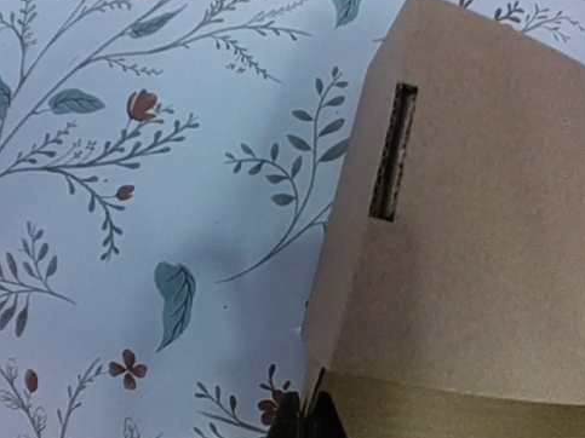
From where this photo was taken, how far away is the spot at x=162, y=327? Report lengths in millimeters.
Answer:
123 millimeters
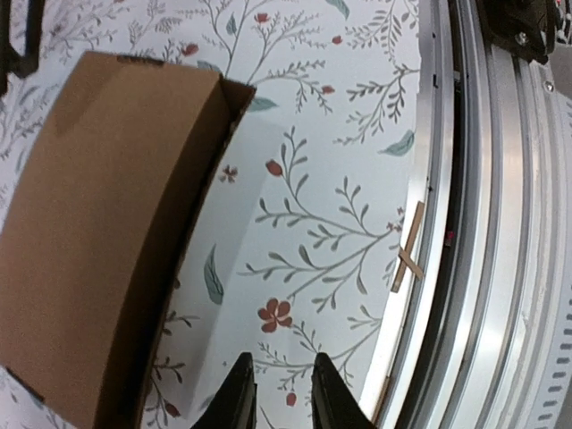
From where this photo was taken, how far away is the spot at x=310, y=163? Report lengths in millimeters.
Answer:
169 millimeters
